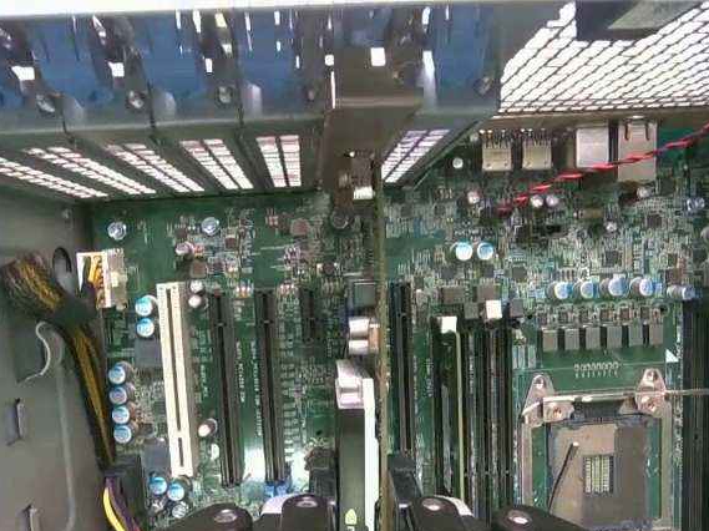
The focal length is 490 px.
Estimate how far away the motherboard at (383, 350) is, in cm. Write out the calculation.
Actual span: about 27.6 cm
Endpoints: (106, 348), (683, 354)
Span in the image = sqrt((683 - 106)^2 + (354 - 348)^2) = 577 px
Depth = focal length * actual span / span in the image = 490 * 27.6 / 577 = 23.4 cm
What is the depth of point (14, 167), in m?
0.145
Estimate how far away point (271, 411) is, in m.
0.226
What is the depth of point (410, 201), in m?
0.226
